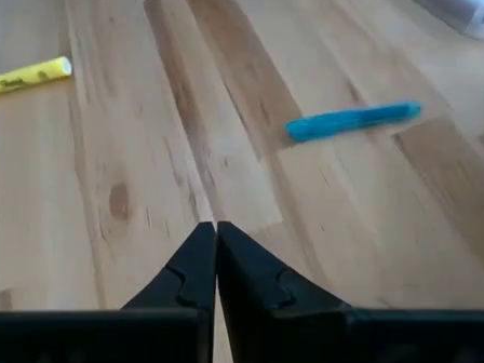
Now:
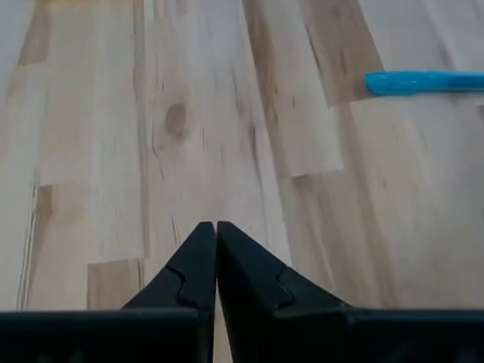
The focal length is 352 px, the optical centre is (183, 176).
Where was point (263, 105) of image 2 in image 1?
[198, 170]
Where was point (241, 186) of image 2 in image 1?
hidden
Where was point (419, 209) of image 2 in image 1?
[359, 247]
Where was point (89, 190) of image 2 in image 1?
[46, 288]
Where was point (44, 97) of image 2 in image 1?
out of view
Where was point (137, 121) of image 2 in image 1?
[84, 208]
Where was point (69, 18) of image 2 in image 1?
[10, 117]
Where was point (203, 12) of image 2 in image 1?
[131, 89]
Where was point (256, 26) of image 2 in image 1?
[181, 94]
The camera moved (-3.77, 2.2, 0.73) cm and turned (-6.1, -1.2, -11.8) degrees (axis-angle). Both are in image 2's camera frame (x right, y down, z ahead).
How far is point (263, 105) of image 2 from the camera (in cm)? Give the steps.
Match in image 1: (198, 170)
Lens distortion: small
Without the rotation = (198, 170) rotated by (6.1, 1.2, 11.8) degrees = (210, 137)
Parallax in x = 210 − 263 = -53 px
Pixels from centre = 210 − 183 = 27 px
Depth = (focal length × move right − pixels from centre × move ahead) ÷ parallax = (352 × (-3.77) − 27 × 0.73) ÷ (-53) = (-1327.04 − 19.71) ÷ (-53) = -1346.75 ÷ (-53) = 25.4 cm
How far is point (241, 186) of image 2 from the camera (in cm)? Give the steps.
Match in image 1: hidden, so can't triangulate
Estimated depth ≈ 23.3 cm
